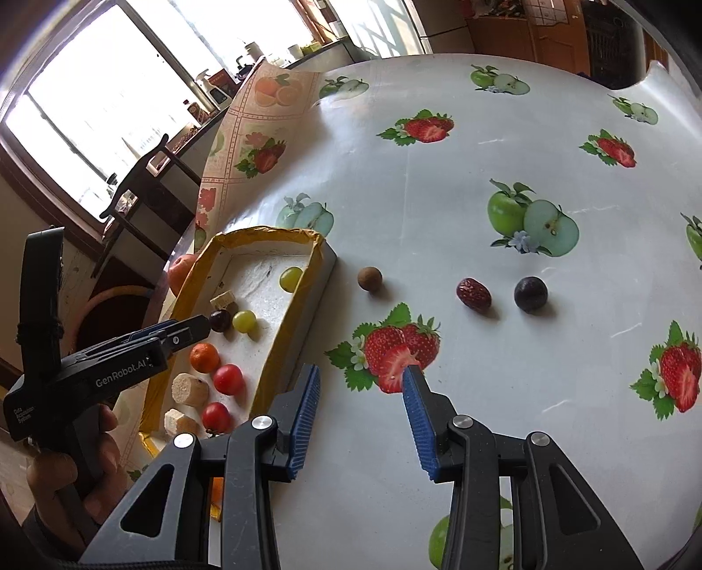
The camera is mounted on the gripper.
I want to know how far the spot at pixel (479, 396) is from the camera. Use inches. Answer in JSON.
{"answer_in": 6.6}
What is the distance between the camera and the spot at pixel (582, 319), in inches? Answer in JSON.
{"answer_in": 6.0}
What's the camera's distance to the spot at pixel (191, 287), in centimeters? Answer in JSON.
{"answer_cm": 30.8}
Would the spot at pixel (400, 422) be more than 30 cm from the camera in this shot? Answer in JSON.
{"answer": false}
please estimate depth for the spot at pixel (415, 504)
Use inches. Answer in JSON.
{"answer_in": 5.7}
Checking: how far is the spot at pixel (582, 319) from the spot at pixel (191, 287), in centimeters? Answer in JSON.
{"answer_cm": 42.1}
